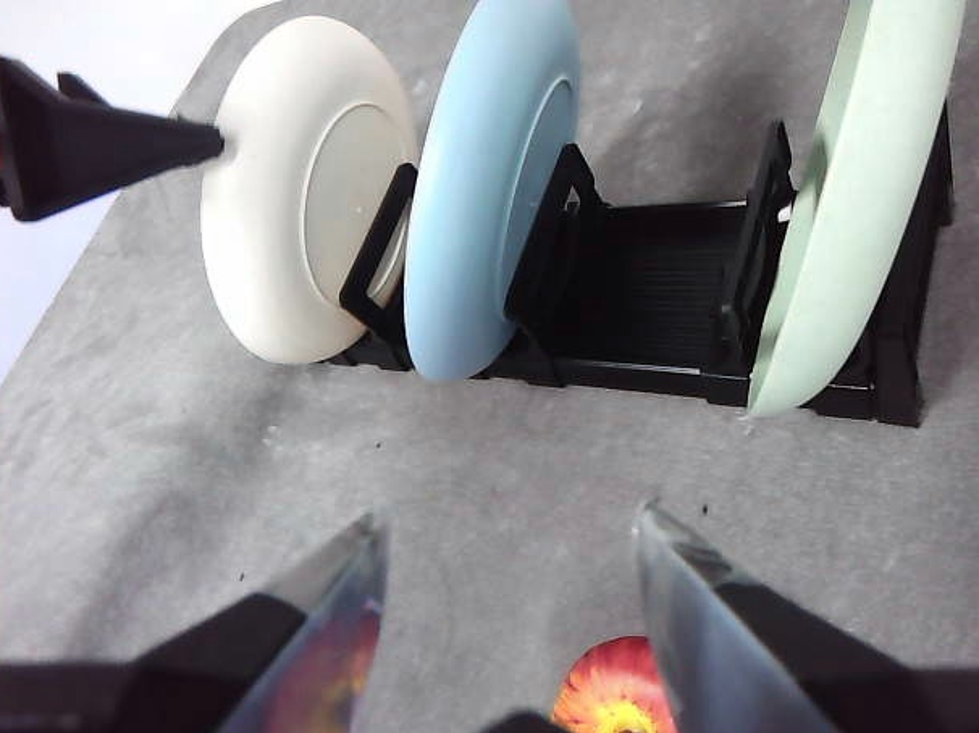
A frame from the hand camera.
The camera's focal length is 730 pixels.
[INFO] the apple @ <624, 728> observed depth: 262 millimeters
[INFO] the apple @ <624, 728> L-R distance from jaws: right by 39 millimeters
